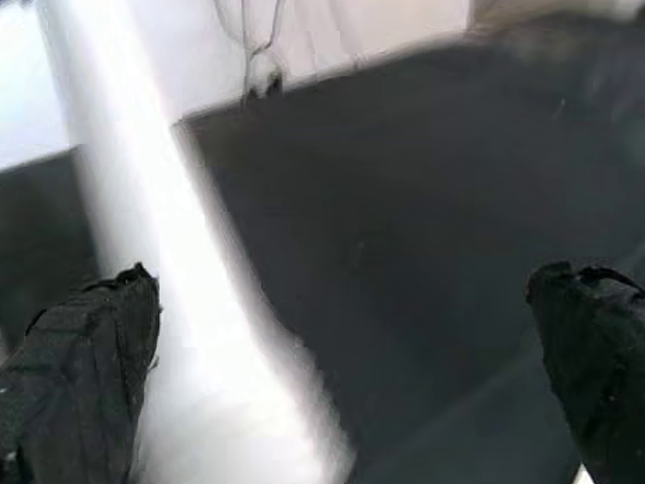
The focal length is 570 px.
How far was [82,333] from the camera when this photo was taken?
75 millimetres

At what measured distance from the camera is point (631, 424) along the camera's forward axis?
0.075 metres

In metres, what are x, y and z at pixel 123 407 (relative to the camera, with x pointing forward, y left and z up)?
(0.080, 0.028, -0.024)

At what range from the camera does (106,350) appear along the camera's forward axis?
0.257 feet

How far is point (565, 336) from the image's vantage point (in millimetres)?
94

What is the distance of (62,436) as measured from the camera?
0.214ft

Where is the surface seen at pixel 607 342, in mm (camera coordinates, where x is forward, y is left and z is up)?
(82, -40, -14)

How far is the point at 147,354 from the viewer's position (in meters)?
0.097

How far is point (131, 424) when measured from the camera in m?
0.083

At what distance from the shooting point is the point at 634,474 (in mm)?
74

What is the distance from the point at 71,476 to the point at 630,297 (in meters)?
0.080

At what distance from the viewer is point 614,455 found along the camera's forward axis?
0.257ft

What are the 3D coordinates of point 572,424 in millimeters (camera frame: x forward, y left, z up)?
(91, -39, -28)
